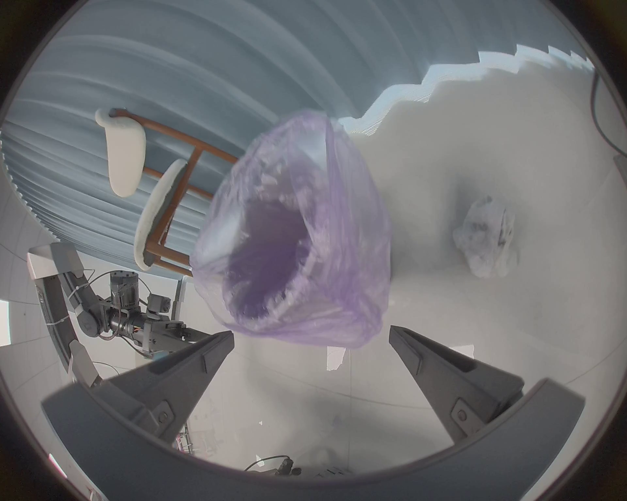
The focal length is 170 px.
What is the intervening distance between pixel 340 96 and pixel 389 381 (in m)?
0.727

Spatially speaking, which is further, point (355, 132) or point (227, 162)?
point (227, 162)

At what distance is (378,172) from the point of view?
0.401 metres

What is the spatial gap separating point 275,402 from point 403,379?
0.360 metres

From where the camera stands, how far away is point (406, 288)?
0.885ft

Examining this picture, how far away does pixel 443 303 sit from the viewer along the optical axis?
8.73 inches

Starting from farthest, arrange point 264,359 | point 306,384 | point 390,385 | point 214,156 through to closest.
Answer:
1. point 214,156
2. point 264,359
3. point 306,384
4. point 390,385

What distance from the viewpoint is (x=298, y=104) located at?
45.7 cm

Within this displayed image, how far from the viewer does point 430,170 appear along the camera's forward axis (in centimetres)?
29.7

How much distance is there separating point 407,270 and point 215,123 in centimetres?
71.3

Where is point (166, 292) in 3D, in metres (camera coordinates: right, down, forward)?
(-2.905, 0.819, 2.628)

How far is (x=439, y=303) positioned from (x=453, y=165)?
0.885 feet

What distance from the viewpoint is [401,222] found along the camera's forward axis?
0.328m

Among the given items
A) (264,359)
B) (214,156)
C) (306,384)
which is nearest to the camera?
(306,384)

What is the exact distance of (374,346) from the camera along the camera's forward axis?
27.4 centimetres

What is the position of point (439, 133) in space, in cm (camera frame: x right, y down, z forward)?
(29.4, -27.4, 29.0)

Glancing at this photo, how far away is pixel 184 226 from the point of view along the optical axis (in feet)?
3.423

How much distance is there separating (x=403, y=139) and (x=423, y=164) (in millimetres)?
112

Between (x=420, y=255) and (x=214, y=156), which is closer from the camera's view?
(x=420, y=255)

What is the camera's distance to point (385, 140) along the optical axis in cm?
40.4

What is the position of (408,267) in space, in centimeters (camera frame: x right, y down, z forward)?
(17.5, 3.1, 29.0)

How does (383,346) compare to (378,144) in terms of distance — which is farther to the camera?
(378,144)

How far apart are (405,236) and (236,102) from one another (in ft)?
2.207
